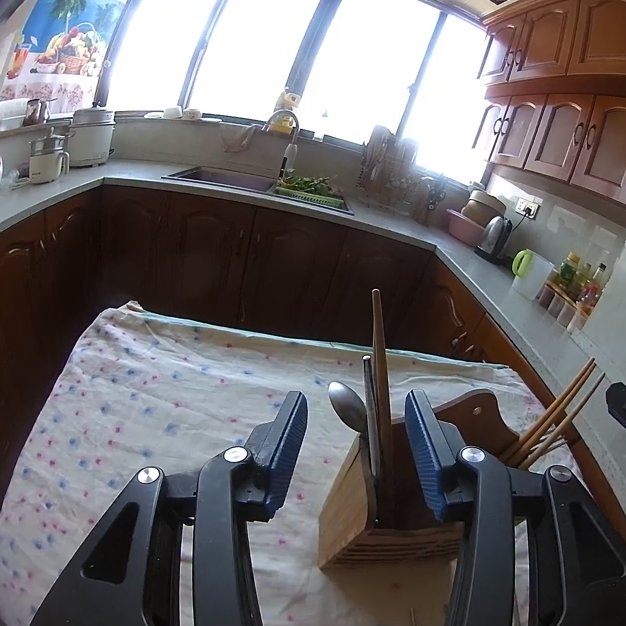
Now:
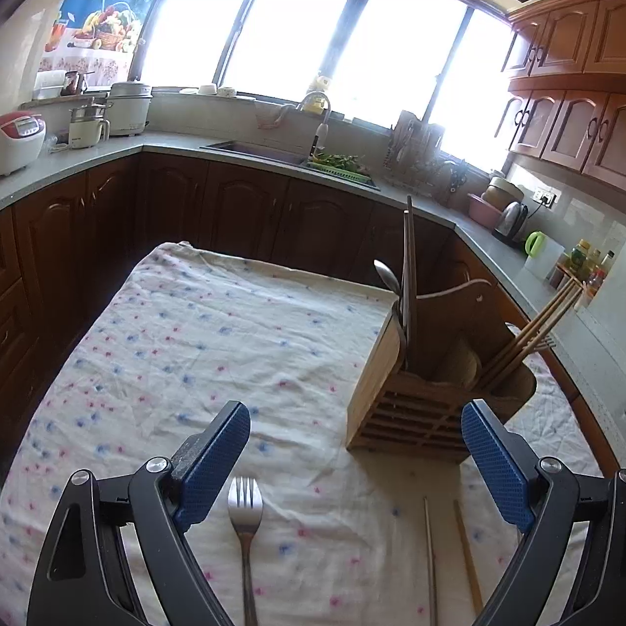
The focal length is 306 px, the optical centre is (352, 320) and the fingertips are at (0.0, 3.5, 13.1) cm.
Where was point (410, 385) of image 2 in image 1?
[385, 538]
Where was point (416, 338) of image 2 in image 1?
[392, 465]
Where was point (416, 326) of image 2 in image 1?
[391, 453]
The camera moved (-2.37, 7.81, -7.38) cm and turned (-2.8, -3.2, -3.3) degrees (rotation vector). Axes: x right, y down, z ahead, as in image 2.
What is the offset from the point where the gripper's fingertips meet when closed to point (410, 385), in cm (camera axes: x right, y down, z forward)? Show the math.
Same point in image 1: (385, 538)
Lens distortion: too large to triangulate
Depth by eye ≈ 23.1 cm
Right of the camera ≈ 4.5 cm
Down from the camera ≈ 5.1 cm
From the fingertips = (right, down, depth) - fingertips = (4.5, 5.1, 23.1) - (0.0, 3.5, 13.1) = (4.5, 1.6, 10.0) cm
Between the fingers? no
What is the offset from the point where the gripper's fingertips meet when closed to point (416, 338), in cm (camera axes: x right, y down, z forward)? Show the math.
Same point in image 1: (392, 465)
Lens distortion: too large to triangulate
Depth by eye ≈ 27.4 cm
Right of the camera = (x - centre x) × depth / focal length = (416 - 352) × 27.4 / 306 = 5.7 cm
Down from the camera = (y - centre y) × depth / focal length = (338 - 320) × 27.4 / 306 = 1.6 cm
From the fingertips = (right, down, depth) - fingertips = (5.7, 1.6, 27.4) - (0.0, 3.5, 13.1) = (5.7, -1.9, 14.3) cm
Between the fingers? no
